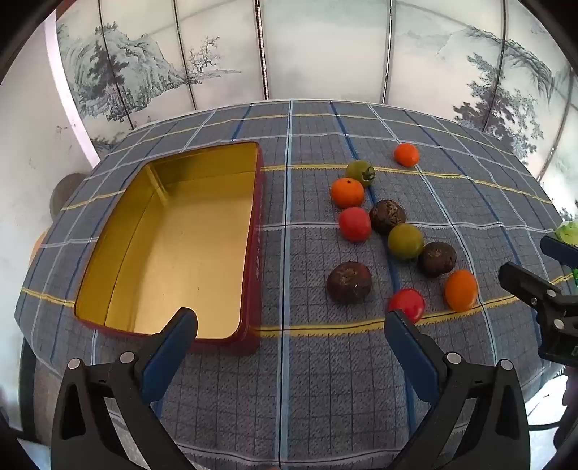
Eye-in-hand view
Jaw opening for the red tomato at pixel column 354, row 221?
3.0 cm
depth from camera for the red tomato at pixel column 354, row 221
20.0 cm
